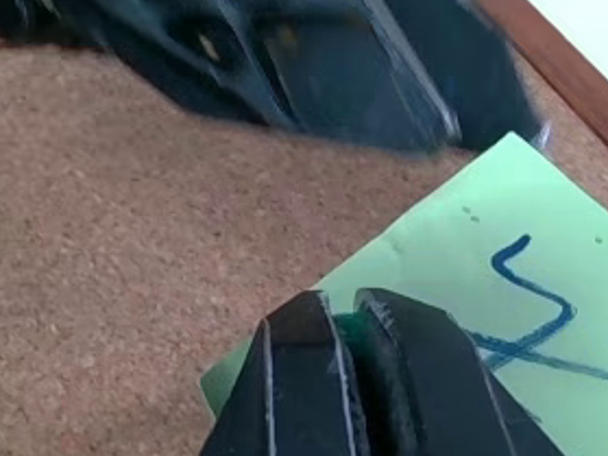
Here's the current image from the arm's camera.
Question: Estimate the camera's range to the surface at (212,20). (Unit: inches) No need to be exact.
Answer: 5in from the camera.

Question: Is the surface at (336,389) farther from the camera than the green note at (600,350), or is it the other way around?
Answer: Probably the green note at (600,350).

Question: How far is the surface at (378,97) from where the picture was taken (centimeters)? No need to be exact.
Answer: Approximately 12cm.

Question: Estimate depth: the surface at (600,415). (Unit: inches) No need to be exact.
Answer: It's about 5in away.

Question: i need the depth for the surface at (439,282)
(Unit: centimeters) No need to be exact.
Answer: Looks like 12cm.

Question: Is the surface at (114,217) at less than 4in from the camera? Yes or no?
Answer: No.

